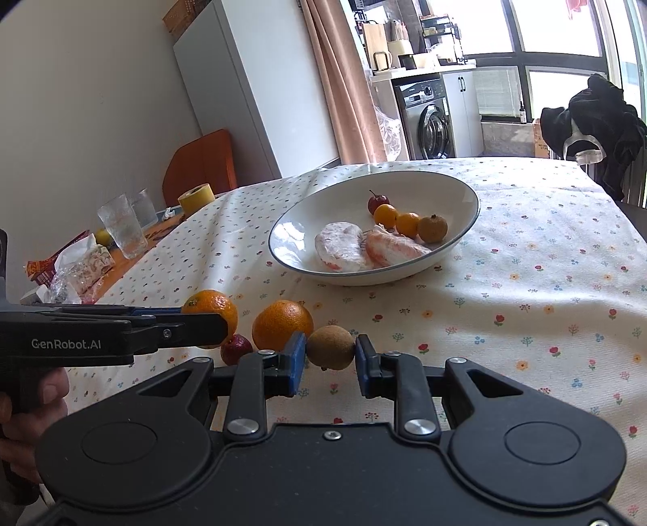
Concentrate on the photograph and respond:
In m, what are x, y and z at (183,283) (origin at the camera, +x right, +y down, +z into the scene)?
(-0.183, 0.020, 0.340)

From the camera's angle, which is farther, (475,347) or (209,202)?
(209,202)

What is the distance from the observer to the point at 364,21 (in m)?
1.245

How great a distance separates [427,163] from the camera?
1.523 ft

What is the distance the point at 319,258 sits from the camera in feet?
0.958

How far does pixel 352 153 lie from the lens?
1248mm

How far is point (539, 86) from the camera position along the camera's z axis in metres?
1.724

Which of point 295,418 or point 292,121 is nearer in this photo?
point 295,418

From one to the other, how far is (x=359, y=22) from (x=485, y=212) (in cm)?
157.8

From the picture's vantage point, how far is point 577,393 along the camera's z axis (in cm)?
11.3

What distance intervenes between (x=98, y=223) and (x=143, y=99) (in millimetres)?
601

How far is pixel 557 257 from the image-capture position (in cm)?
20.2

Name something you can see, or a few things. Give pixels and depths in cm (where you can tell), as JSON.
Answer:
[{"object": "brown kiwi", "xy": [330, 346], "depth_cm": 12.7}, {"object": "small red fruit", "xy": [237, 348]}, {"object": "yellow tape roll", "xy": [196, 198], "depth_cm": 58.1}]

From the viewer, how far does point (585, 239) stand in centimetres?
20.4

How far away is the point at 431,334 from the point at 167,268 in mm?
371

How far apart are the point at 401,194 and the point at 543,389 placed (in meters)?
0.258

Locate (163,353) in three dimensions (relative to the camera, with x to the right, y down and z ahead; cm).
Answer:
(-15.8, 8.1, 24.3)

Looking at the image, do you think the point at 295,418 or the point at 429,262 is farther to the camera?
the point at 429,262
